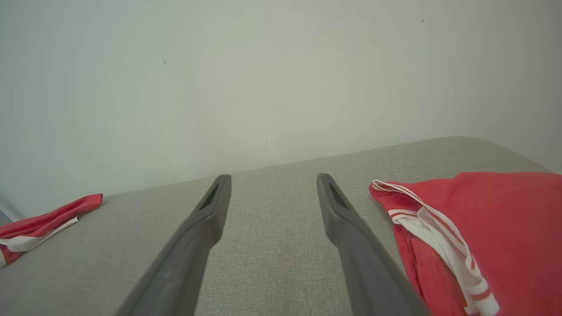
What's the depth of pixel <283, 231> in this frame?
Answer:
257 mm.
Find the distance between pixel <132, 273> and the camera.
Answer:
250 mm.
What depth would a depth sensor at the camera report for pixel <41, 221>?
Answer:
382 mm.
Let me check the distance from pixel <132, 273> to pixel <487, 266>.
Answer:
350 mm.
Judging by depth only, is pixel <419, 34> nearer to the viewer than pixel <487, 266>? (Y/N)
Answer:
N.
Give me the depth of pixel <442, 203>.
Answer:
210 mm.
